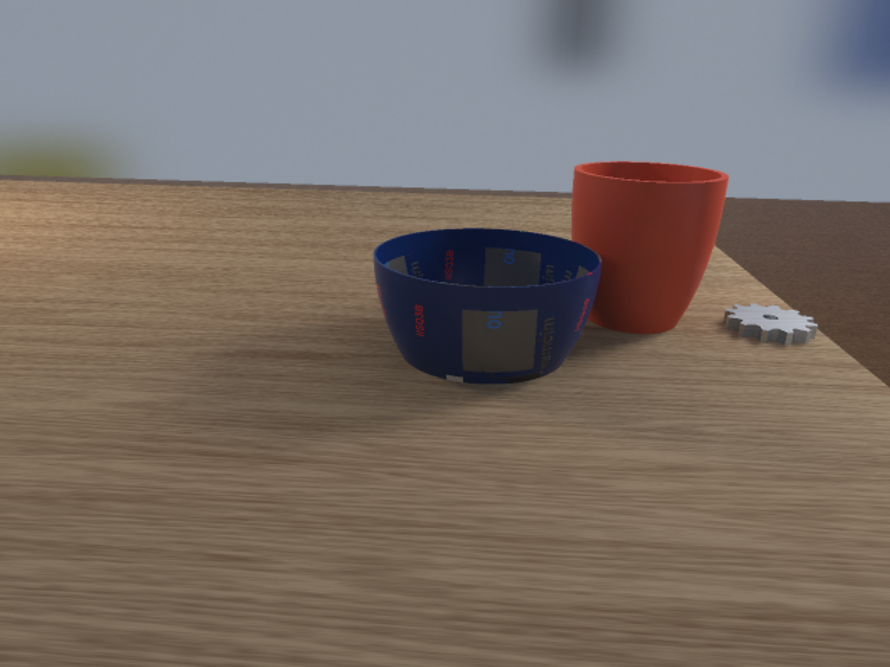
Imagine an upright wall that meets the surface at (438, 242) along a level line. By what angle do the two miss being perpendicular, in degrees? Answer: 86
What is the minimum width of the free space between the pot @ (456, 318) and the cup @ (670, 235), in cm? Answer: 0.9
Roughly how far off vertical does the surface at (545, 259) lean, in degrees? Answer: 7
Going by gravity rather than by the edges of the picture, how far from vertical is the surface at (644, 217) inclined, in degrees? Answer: 2
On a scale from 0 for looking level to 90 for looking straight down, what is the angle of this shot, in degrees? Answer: 22
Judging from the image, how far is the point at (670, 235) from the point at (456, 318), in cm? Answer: 13.4
